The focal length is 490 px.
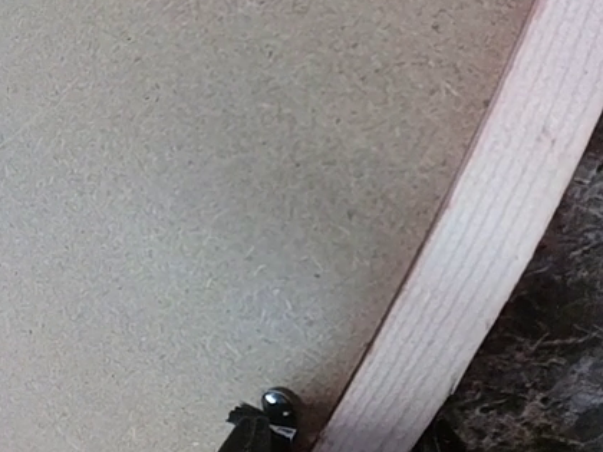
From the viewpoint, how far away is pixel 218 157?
4.10 inches

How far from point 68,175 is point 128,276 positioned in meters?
0.03

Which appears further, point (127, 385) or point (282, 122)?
point (127, 385)

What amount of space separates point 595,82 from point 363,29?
45 mm

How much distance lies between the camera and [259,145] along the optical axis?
10.1cm

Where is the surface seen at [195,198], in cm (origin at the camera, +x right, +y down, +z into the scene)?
(-2.3, -0.6, 10.7)

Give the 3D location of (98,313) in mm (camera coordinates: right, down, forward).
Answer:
(-54, 24, 122)

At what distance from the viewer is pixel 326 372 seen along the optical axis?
0.332ft

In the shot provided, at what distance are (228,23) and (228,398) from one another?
8.5cm

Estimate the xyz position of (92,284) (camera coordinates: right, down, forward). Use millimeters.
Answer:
(-55, 16, 121)

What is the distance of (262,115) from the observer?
0.10 meters

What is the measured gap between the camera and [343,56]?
9.2 cm

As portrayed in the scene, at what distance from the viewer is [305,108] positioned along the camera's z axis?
0.315 ft

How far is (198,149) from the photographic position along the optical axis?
106 millimetres

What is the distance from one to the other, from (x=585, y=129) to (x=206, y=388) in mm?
98

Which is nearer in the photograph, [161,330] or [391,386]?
[391,386]

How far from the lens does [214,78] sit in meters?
0.10

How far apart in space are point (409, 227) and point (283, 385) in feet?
0.15

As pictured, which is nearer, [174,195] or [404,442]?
[404,442]

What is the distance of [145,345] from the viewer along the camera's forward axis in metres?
0.12
